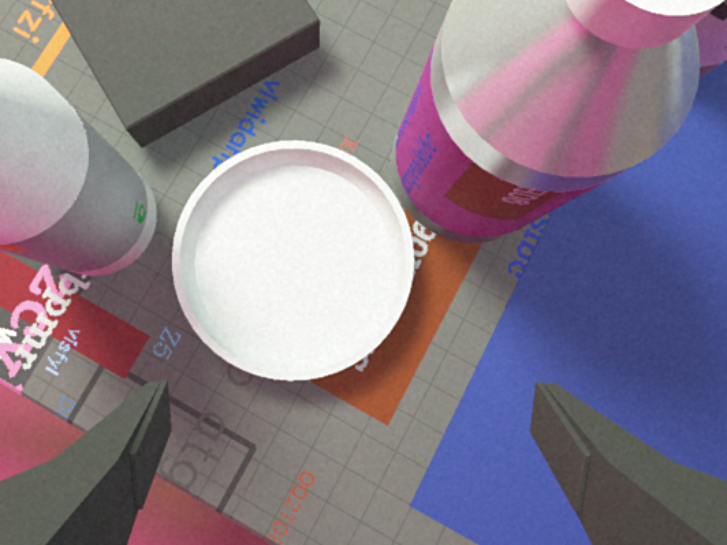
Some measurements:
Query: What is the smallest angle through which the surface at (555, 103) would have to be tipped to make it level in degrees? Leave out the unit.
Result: 55
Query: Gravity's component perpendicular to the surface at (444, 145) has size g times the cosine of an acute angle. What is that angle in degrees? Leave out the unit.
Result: 90
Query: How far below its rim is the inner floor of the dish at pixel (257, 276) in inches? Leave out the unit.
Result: 0.5
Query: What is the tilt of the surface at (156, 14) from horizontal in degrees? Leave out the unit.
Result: 0
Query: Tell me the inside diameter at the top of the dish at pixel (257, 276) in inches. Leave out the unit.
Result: 3.5
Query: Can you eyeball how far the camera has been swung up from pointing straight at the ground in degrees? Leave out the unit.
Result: 8
